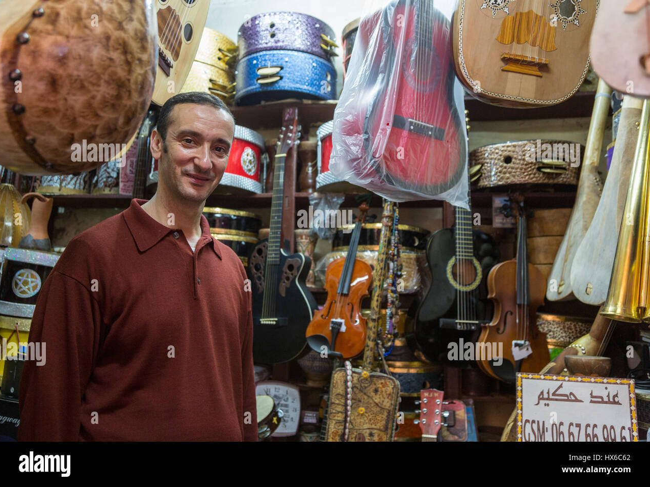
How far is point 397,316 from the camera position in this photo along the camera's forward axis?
8.42 ft

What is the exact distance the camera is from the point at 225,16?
376 cm

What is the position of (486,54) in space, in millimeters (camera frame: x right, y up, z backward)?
(463, 541, -1381)

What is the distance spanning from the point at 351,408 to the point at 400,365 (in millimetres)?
559

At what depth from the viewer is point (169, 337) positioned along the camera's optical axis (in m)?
1.10

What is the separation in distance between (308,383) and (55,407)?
211 centimetres

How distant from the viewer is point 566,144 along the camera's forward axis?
2.54 meters

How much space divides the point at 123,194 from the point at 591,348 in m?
2.79

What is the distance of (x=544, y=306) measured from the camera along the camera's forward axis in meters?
2.82

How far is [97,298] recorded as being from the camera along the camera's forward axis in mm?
1076

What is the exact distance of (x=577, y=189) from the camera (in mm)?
2419

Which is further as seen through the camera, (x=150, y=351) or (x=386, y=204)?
(x=386, y=204)

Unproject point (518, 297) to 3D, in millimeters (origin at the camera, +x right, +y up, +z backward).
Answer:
(999, -281, -2491)

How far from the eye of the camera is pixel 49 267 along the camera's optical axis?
8.12 feet

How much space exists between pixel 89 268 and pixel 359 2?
3.18 metres

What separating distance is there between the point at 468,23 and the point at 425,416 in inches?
66.7

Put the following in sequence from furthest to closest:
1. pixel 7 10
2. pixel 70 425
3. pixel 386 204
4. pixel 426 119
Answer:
pixel 386 204 > pixel 426 119 > pixel 70 425 > pixel 7 10

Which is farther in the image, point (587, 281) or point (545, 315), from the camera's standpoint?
point (545, 315)

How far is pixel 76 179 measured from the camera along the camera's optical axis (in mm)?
3226

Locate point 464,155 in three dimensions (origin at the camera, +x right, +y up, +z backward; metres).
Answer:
(0.45, 0.29, -1.56)

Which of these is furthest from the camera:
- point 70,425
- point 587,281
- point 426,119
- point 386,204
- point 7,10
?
point 386,204

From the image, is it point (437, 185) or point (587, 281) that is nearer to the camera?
point (437, 185)
